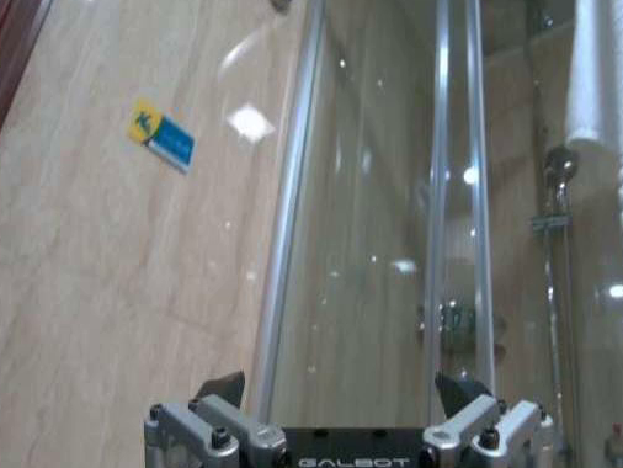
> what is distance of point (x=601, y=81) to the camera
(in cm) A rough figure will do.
Around 65 centimeters.
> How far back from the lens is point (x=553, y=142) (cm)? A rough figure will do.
Around 136 centimeters.
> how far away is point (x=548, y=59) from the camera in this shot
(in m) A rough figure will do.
Around 1.45 meters.
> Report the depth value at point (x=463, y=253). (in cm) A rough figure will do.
Around 61 centimeters.
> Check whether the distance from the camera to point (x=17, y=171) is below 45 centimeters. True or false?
False.
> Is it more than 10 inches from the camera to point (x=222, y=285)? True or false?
True.
